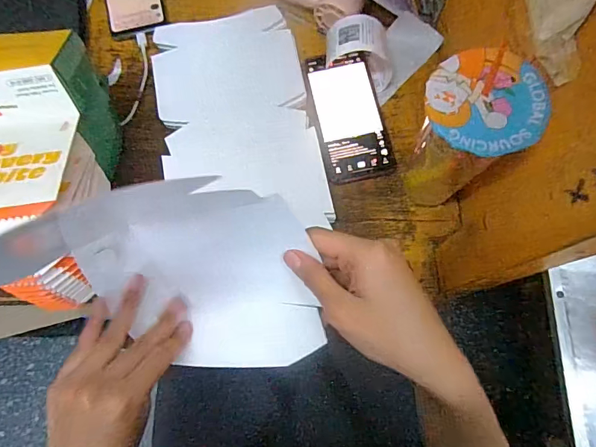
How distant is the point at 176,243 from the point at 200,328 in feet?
0.239

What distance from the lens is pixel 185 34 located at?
0.545 metres

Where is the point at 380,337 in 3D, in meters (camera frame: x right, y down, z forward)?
(0.051, 0.071, 0.268)

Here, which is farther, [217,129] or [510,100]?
[217,129]

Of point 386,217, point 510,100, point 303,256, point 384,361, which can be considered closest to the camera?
point 384,361

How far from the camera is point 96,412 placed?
10.17 inches

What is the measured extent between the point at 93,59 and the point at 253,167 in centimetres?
26.8

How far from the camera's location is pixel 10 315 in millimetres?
913

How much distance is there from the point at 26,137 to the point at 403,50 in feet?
1.409

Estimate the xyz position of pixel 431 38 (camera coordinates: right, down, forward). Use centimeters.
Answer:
(16.0, -22.3, 53.4)

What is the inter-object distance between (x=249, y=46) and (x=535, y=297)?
451 millimetres

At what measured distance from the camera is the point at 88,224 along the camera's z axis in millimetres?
296

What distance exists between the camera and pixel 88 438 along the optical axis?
0.857 feet

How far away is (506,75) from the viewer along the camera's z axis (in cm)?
34.2

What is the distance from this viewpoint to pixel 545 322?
1.596ft

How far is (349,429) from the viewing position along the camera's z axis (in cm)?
38.7

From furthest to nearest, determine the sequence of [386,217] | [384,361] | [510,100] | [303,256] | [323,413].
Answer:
[386,217]
[323,413]
[510,100]
[303,256]
[384,361]

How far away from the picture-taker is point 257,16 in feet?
1.834

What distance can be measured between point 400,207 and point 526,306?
0.590ft

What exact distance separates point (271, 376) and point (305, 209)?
0.183 m

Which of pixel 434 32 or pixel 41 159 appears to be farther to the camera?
pixel 434 32

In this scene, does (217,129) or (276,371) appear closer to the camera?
(276,371)

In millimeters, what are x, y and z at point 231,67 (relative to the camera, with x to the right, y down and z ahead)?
(-83, -193, 536)
